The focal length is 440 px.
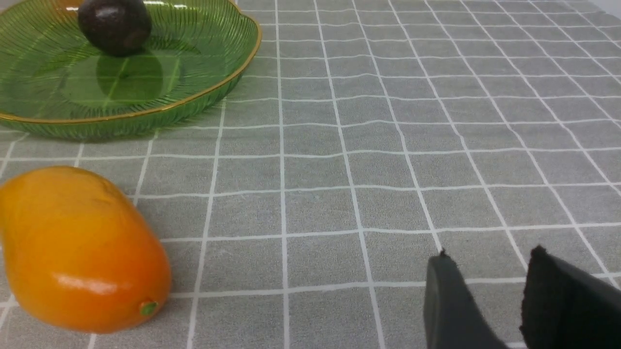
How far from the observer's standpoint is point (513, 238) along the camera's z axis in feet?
0.938

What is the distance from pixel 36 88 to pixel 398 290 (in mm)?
352

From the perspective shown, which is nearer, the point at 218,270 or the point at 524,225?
the point at 218,270

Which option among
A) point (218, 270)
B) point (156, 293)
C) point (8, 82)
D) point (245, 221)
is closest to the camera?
point (156, 293)

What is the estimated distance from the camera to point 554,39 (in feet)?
1.798

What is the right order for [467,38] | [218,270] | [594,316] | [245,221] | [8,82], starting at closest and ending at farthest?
[594,316], [218,270], [245,221], [8,82], [467,38]

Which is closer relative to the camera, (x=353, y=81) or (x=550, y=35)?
(x=353, y=81)

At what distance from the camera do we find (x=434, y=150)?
1.163 feet

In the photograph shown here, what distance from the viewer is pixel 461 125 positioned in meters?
0.385

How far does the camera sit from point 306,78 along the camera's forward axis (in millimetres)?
433

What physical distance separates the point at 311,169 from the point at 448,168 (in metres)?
0.105

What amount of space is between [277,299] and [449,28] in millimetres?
445

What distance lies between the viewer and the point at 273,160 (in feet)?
1.093

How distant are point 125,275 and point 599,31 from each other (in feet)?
2.101

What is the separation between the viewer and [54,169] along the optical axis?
24.9 centimetres

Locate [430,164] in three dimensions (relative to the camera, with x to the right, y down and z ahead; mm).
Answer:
(85, -14, 339)

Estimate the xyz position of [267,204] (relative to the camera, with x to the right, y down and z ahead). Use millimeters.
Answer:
(-36, 15, 297)

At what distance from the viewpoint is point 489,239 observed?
0.934ft

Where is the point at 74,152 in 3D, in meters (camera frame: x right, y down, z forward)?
(-0.181, -0.022, 0.327)

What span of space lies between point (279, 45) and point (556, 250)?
345 millimetres

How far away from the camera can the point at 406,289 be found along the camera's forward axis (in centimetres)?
25.1

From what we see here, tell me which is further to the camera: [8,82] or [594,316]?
[8,82]

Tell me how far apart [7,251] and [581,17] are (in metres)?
0.712
